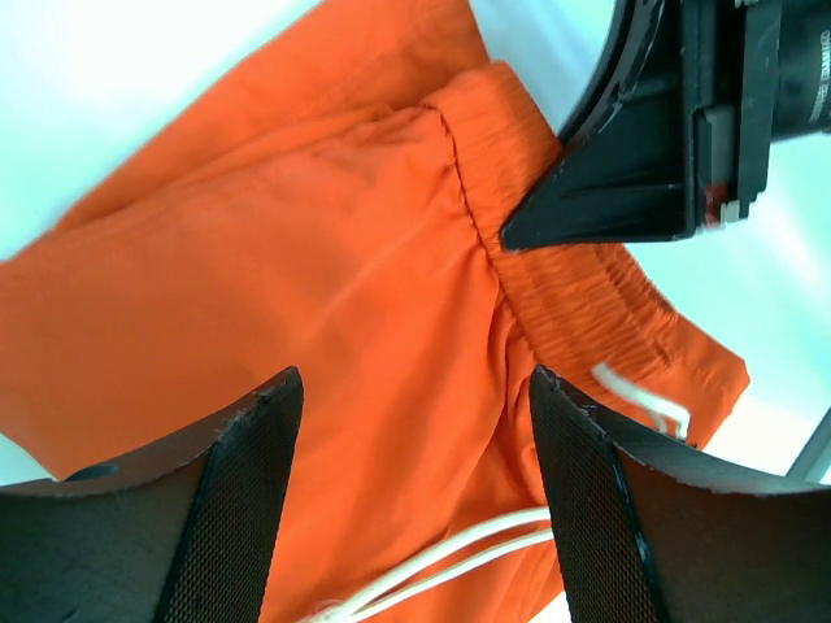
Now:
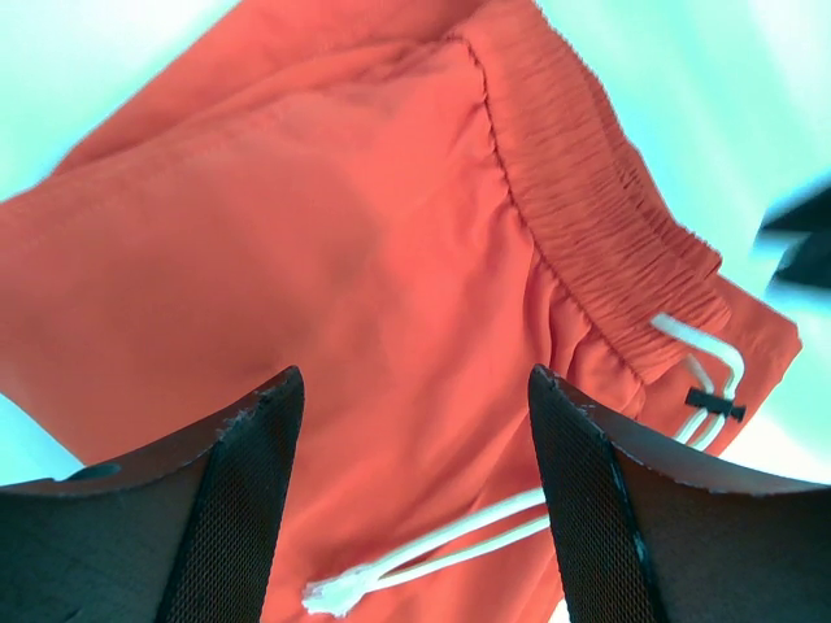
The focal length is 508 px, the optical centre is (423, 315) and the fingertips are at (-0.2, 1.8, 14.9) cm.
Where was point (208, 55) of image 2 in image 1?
[196, 122]
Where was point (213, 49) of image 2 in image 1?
[201, 117]
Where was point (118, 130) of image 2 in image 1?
[114, 191]
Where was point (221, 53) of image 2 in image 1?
[209, 120]
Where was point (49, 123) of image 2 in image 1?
[45, 184]
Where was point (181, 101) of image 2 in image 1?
[173, 164]
